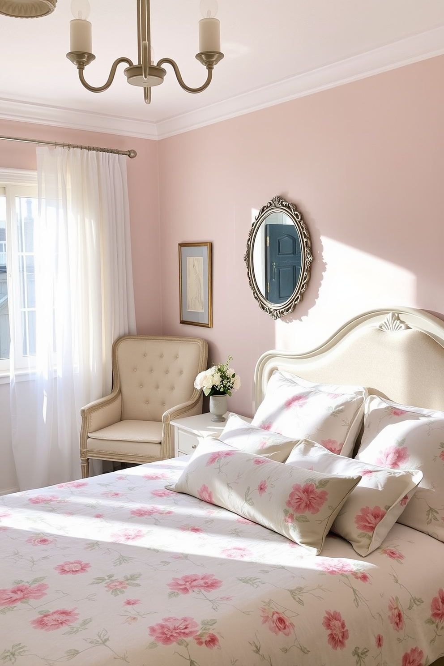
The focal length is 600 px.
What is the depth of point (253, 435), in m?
2.771
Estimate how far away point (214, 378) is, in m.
3.723
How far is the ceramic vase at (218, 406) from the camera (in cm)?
379.1
